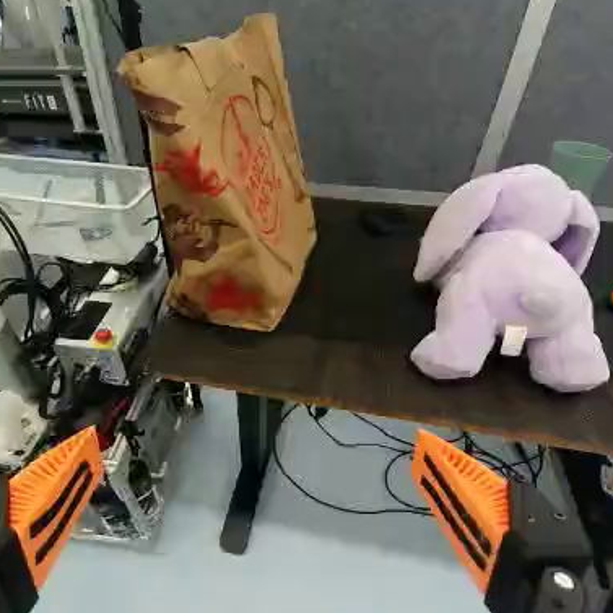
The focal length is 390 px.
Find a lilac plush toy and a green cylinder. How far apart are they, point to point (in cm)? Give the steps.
Lilac plush toy: pixel (508, 246), depth ≈ 46.2 cm
Green cylinder: pixel (579, 161), depth ≈ 63.2 cm
Gap across the image ≈ 30.1 cm
Depth gap = 63.2 − 46.2 = 17.0 cm
Distance = √(gap across the image² + depth gap²) = √(30.1² + 17.0²) = 34.6 cm
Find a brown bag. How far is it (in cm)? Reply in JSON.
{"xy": [212, 96], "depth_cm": 39.8}
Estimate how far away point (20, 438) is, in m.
0.561
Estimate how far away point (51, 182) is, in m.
0.866
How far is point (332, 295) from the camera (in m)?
0.632
